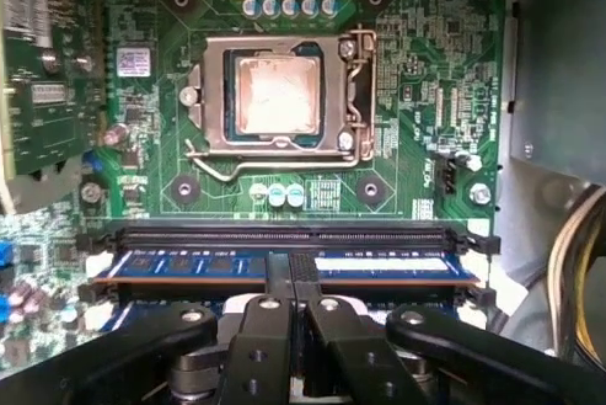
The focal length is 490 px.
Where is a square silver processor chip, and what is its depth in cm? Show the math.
Pixel: (278, 86)
Endpoints: (236, 94), (320, 94)
Size in pixels = 320 − 236 = 84 px
Real size ≈ 3.2 cm
Distance = focal length × real size ÷ size in pixels = 490 × 3.2 ÷ 84 = 18.7 cm
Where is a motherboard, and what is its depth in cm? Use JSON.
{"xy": [202, 31], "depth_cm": 19.0}
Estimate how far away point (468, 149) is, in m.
0.192
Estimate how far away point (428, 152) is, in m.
0.193
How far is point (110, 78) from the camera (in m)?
0.195
